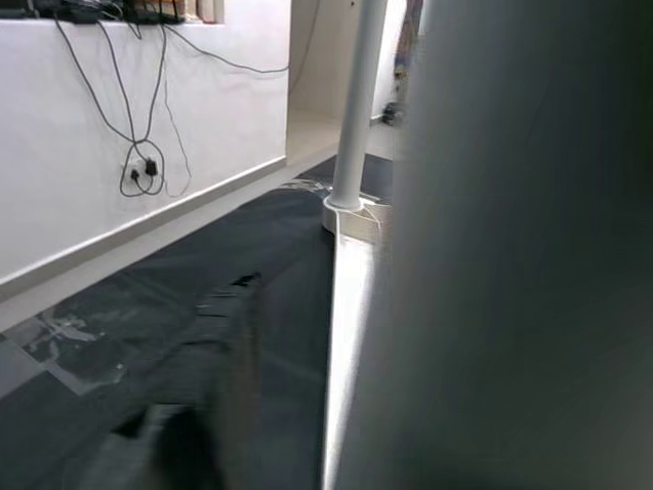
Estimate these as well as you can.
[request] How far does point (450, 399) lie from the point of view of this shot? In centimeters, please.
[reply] 7.2 cm
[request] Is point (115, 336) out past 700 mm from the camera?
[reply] no
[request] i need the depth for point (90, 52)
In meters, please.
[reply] 1.232 m
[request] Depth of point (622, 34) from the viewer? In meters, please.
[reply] 0.055 m
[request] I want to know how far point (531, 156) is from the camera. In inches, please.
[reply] 2.4 in
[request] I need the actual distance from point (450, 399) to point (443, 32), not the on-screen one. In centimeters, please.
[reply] 6.1 cm
